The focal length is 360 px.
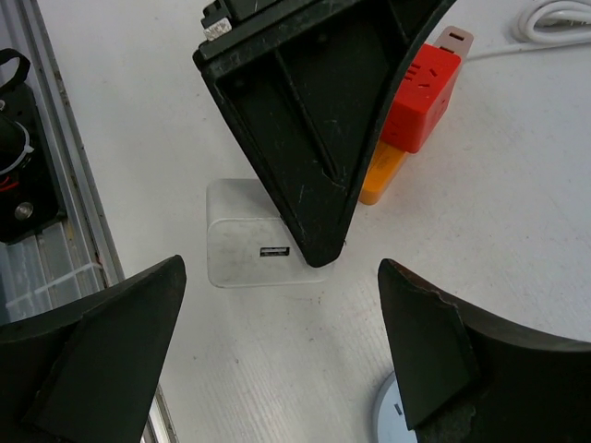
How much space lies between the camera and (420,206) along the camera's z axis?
334mm

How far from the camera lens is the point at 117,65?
0.432 m

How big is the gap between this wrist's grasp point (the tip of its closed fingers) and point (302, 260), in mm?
9

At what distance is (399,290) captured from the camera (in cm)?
12.1

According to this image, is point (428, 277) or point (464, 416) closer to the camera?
point (464, 416)

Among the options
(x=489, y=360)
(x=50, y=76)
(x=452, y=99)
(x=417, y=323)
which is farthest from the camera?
(x=50, y=76)

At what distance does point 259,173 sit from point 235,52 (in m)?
0.039

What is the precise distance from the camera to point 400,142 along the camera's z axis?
1.012 feet

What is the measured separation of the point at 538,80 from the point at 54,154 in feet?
1.704

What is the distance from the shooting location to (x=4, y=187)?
1.240ft

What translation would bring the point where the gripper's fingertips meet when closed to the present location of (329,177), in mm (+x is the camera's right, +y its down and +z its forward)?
(18, -34, -18)

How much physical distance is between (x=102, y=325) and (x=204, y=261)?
255mm

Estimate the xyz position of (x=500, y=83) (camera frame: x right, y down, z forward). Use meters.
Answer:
(0.209, -0.146, 0.365)

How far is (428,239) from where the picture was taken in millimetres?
324

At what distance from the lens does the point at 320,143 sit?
125 millimetres

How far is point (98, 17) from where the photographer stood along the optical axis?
46.3 centimetres

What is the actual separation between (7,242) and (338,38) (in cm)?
40.2

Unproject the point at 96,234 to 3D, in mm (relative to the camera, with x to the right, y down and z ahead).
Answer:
(-202, 8, 363)

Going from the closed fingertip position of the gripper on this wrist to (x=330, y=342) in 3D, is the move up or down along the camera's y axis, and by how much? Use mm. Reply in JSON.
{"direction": "down", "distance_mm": 82}

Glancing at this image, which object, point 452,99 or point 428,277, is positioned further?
point 452,99

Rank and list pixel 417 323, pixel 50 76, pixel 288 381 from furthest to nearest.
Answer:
pixel 50 76, pixel 288 381, pixel 417 323

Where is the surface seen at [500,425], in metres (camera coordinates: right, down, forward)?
(0.038, 0.037, 0.066)

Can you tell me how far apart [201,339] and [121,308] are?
9.28 inches

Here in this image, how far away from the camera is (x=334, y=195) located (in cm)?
13.4

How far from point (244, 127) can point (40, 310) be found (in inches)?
13.36

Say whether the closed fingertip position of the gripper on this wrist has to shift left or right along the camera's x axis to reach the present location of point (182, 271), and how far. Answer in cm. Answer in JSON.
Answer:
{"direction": "left", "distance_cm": 4.2}
